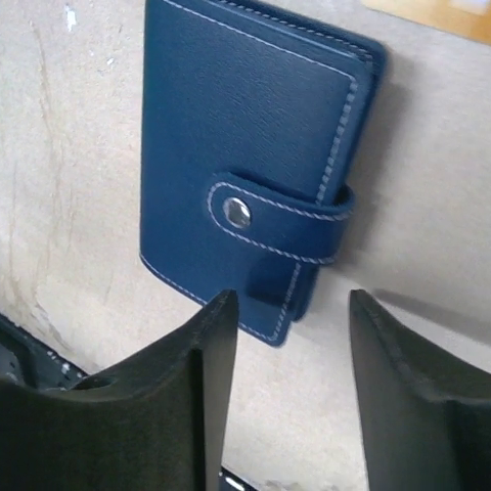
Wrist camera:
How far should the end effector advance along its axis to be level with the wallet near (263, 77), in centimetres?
2.7
